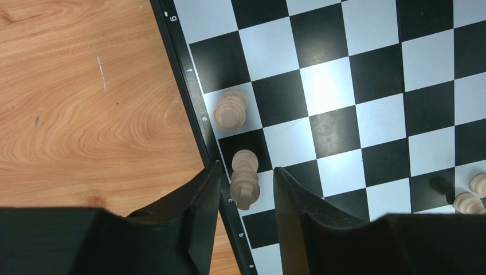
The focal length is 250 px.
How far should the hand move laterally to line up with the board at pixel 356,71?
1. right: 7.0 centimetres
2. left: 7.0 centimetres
1. right: 7.0 centimetres
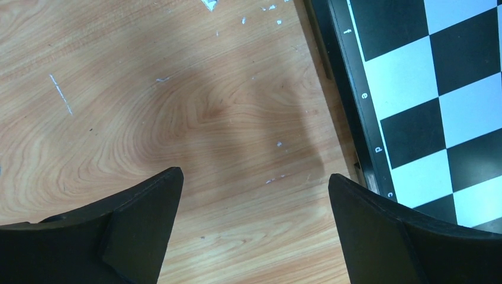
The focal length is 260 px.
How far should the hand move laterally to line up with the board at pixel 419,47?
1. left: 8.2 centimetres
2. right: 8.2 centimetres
2. right: 8.2 centimetres
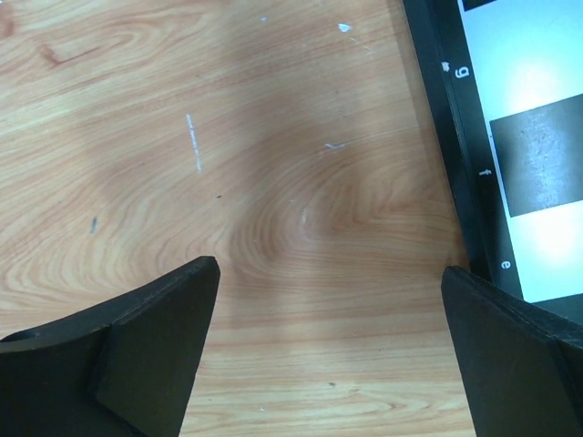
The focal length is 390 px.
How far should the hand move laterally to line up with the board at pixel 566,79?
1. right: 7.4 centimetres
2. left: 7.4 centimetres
1. right: 7.4 centimetres
